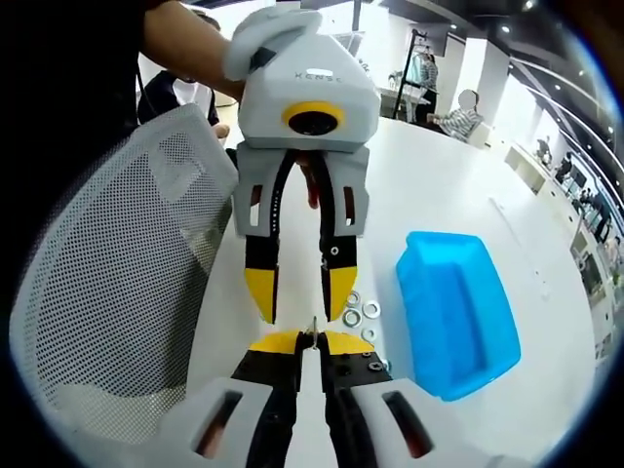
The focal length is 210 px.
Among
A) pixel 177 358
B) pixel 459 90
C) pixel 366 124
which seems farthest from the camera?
pixel 459 90

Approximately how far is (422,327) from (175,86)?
0.814 m

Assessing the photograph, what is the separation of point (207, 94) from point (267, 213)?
833mm

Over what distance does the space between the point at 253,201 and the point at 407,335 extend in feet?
0.614

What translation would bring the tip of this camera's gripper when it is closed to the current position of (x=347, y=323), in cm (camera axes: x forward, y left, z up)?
(5.9, -2.8, -2.0)

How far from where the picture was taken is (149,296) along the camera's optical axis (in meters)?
0.152

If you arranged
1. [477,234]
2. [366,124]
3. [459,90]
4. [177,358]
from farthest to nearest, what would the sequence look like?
1. [459,90]
2. [477,234]
3. [177,358]
4. [366,124]

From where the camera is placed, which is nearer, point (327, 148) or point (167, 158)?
point (327, 148)

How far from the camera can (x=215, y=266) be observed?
212 mm

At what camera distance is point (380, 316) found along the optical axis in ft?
0.624

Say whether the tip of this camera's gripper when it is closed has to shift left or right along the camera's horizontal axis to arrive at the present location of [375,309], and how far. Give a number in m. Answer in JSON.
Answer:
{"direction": "right", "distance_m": 0.059}

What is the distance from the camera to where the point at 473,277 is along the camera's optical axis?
20.3 cm

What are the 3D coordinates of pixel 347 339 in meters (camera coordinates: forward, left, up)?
(0.096, -0.017, -0.052)

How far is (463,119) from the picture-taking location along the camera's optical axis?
4.606 ft

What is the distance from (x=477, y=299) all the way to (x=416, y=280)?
4.40 inches

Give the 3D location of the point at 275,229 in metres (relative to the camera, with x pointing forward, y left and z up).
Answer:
(0.133, 0.025, 0.006)

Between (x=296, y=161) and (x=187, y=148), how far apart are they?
0.610 ft

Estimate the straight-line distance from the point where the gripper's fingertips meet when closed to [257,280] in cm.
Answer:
5.4

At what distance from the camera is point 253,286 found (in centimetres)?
13.5

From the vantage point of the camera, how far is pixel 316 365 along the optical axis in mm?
156

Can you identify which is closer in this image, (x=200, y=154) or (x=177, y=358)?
(x=177, y=358)

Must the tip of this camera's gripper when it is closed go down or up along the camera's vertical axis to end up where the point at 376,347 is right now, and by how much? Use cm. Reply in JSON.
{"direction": "down", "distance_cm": 4.1}

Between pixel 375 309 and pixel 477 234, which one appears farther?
pixel 477 234

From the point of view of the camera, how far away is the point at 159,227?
0.180 m

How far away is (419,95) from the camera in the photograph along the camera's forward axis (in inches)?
59.08

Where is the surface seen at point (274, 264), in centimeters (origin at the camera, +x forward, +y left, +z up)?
(13.4, 2.6, -1.7)

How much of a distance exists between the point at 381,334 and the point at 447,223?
0.748 ft
